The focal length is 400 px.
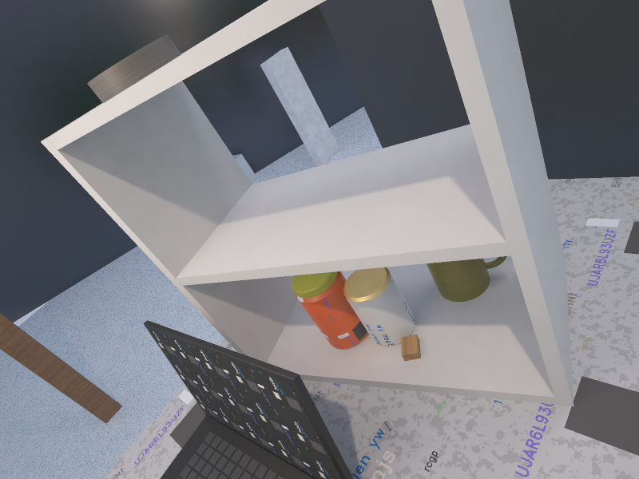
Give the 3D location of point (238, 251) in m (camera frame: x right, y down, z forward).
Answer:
(-0.112, 0.017, 0.557)

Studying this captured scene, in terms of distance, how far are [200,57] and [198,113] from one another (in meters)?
0.360

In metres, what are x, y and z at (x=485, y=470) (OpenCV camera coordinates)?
(0.182, 0.254, 0.444)

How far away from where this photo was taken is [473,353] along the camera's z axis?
0.540 meters

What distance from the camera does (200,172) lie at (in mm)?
648

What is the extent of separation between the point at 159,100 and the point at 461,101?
0.661 m

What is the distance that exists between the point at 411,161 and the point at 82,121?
38.1 cm

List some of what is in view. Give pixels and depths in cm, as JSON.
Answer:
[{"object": "block", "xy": [410, 347], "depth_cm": 57.8}, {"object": "can", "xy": [379, 305], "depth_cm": 56.3}, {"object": "jar", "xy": [329, 307], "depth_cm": 59.6}]

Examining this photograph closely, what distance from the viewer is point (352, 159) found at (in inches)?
24.14

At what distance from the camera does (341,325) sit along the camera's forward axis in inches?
24.26

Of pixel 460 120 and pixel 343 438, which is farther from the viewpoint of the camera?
pixel 460 120

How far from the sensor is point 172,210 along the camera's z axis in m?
0.597

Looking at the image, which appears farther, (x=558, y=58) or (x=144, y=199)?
(x=558, y=58)

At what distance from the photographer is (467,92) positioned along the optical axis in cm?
26.4

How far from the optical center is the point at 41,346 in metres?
1.915

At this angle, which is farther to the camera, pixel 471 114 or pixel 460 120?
pixel 460 120

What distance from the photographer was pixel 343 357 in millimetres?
643

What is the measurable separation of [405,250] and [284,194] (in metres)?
0.293
